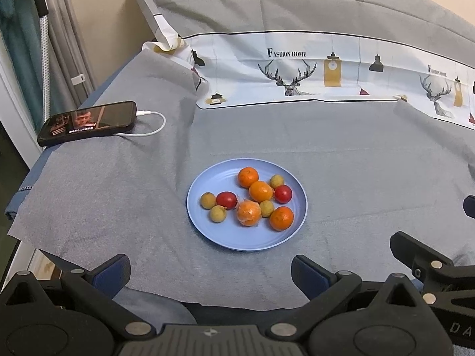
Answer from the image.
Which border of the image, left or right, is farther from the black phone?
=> right
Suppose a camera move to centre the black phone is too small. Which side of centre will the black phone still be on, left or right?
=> left
